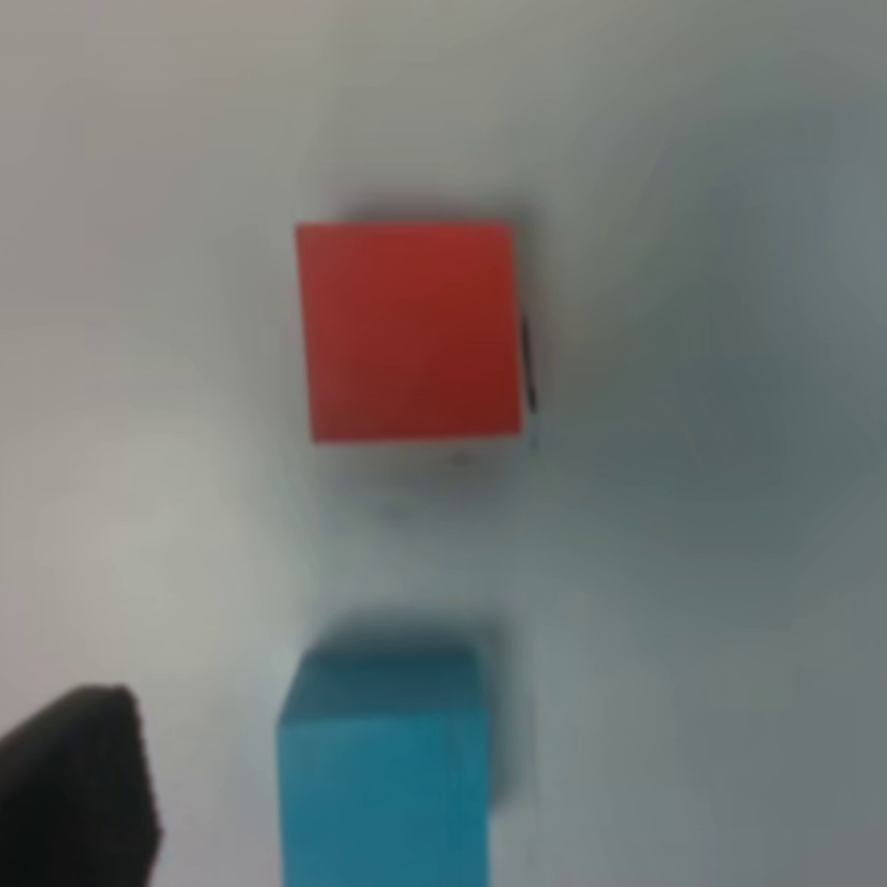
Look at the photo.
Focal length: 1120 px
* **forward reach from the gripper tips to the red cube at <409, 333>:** 10.5 centimetres.
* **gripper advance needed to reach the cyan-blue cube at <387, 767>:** 7.8 centimetres.
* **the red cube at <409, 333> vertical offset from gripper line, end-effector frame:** 1.2 centimetres up.
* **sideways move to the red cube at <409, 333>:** 2.8 centimetres left.
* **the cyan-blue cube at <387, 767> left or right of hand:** Left.
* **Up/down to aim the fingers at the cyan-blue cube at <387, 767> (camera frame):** Down.
